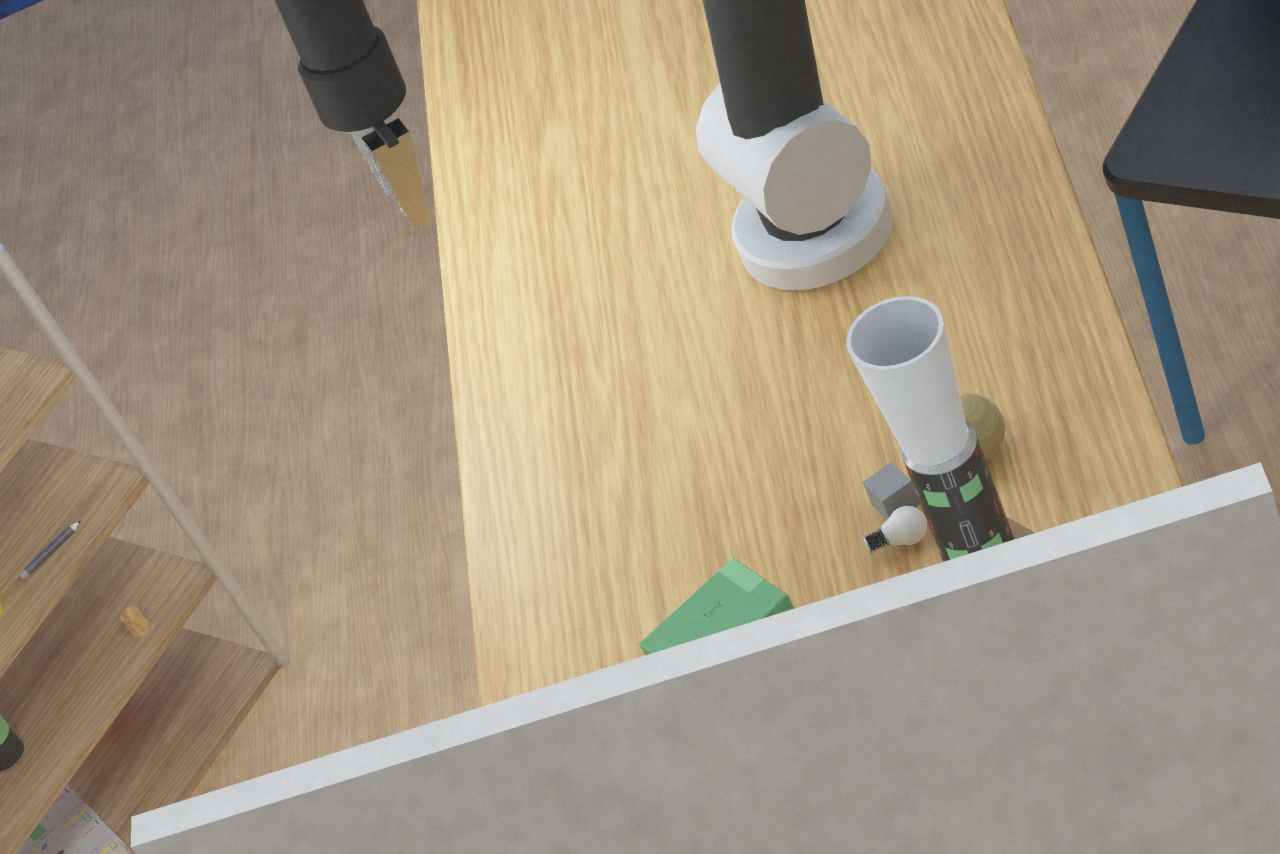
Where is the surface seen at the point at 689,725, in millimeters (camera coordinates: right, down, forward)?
(25, 153, 1351)

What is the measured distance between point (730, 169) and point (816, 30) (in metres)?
0.350

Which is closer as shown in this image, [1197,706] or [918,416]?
[1197,706]

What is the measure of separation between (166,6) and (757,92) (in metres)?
2.762

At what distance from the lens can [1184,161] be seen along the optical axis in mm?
2948

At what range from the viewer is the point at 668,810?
1.398 m

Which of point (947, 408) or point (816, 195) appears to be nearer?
point (947, 408)

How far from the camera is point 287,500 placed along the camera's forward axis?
12.347ft

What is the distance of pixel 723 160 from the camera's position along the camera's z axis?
229.6 centimetres

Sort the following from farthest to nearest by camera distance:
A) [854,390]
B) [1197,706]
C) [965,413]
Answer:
[854,390], [965,413], [1197,706]

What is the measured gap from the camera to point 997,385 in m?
2.183

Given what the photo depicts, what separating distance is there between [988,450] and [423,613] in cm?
154.7

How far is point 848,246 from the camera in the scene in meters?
2.308

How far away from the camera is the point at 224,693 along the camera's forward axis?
3.523m

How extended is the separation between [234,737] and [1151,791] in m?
2.216

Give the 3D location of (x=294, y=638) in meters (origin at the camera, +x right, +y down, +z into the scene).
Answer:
(-0.469, 0.287, 3.572)

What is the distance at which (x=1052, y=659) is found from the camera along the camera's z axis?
1.348 meters
